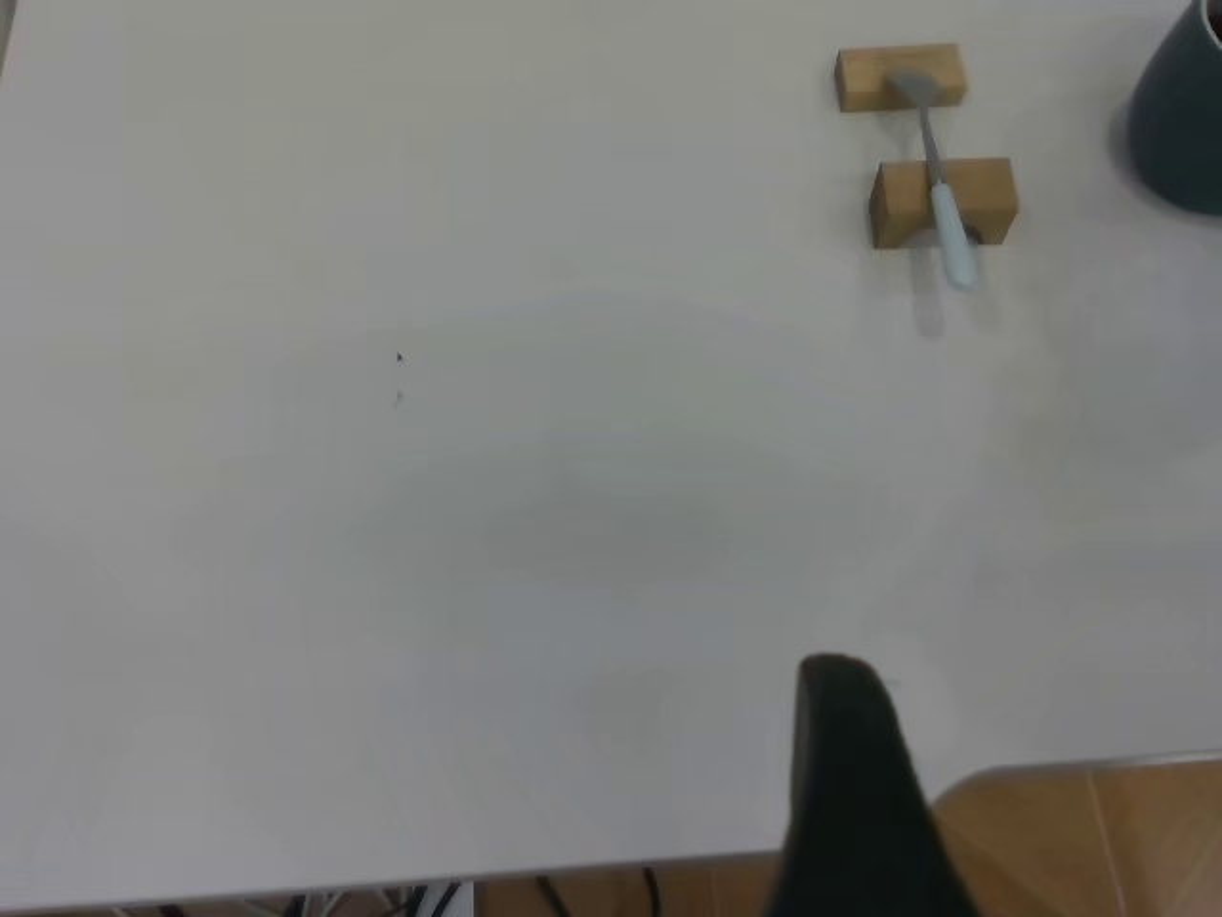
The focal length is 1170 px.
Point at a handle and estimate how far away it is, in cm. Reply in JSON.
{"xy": [957, 249], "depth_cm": 52.0}
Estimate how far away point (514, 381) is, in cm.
54.1
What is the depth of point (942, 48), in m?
0.600
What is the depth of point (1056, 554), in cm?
49.2
